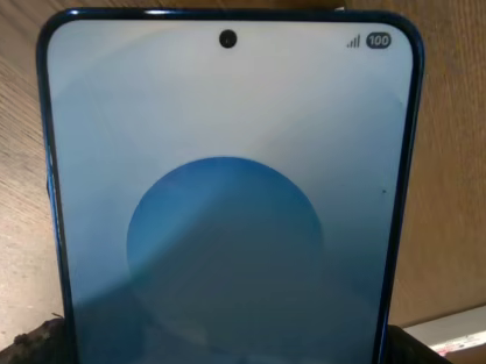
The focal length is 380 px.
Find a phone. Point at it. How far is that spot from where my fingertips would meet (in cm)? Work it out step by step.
Where the fingertips would meet: pixel (228, 343), depth ~ 9.5 cm
Phone: pixel (230, 115), depth ~ 7.1 cm
Forward = object depth - fingertip depth = 7.1 - 9.5 = -2.4 cm
Right of the fingertips ~ 0.0 cm
Down from the fingertips ~ -5.1 cm
Distance = sqrt(forward**2 + right**2 + down**2) = sqrt((-2.4)**2 + 0.0**2 + (-5.1)**2) = 5.6 cm
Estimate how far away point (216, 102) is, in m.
0.070
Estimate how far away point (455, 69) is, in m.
0.160
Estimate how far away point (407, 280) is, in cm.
32.2
